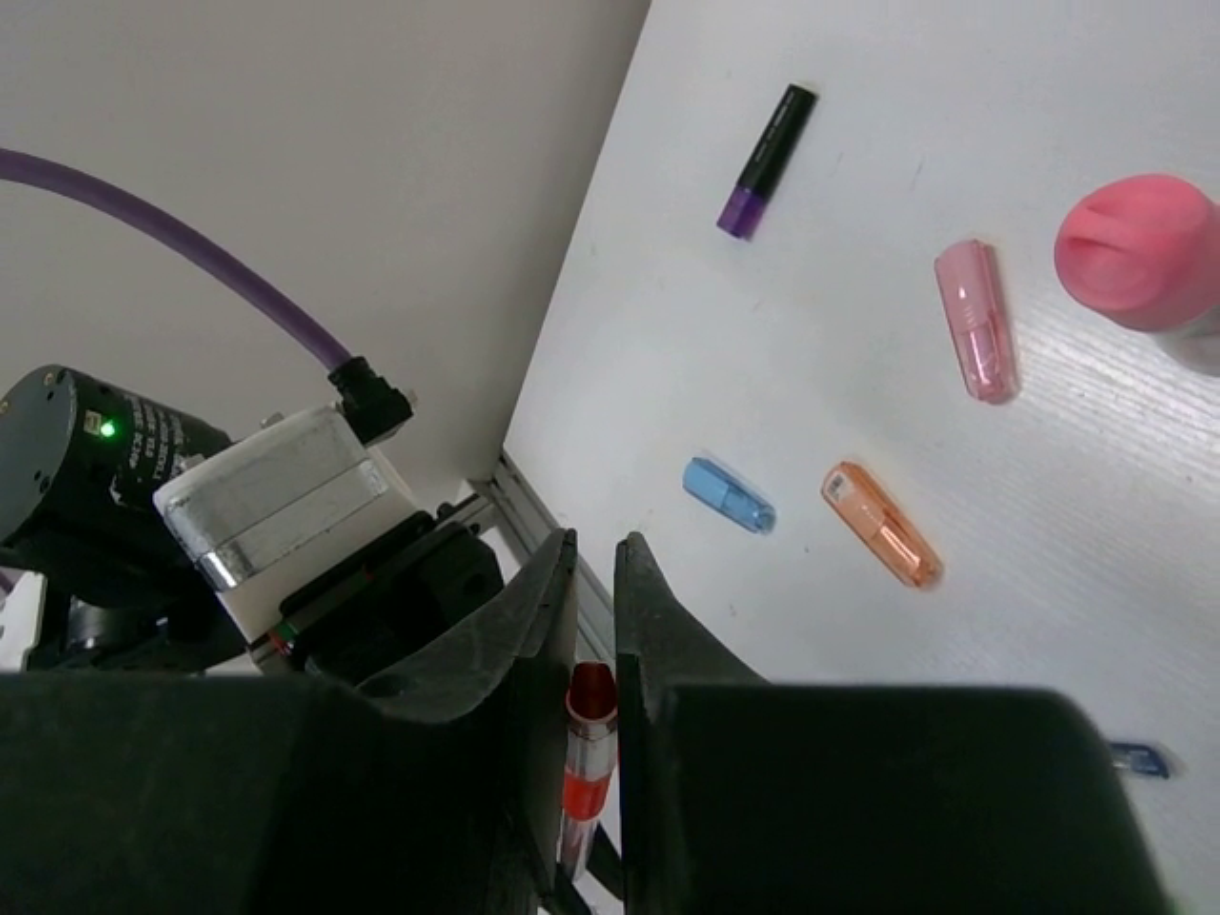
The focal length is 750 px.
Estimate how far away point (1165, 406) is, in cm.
31.6
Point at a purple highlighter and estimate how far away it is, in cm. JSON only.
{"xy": [765, 170], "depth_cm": 51.5}
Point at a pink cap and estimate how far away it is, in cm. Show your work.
Pixel: (1137, 246)
Opposite edges: (1137, 176), (1137, 328)
Span in pixels = 328 - 176 = 152 px
Real span ≈ 4.5 cm
Distance from the camera = focal length * real span / span in pixels = 750 * 4.5 / 152 = 22.2 cm
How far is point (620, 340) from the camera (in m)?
0.663
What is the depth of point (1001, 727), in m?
0.034
